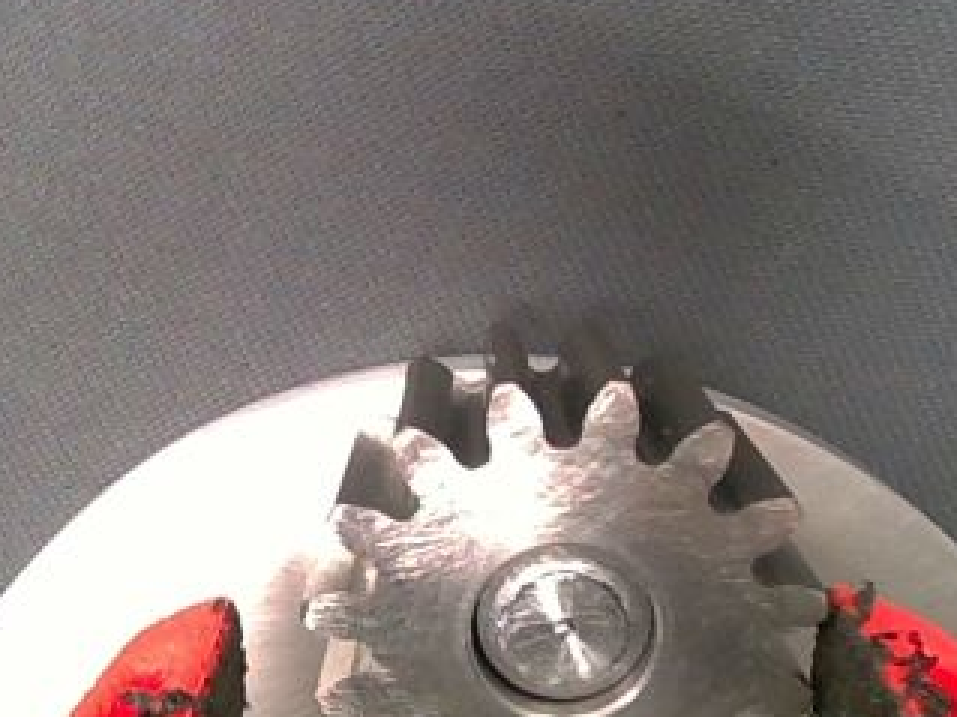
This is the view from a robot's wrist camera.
Hey, how wide's the light pin @ (559, 628)?
-> 1.4 centimeters.
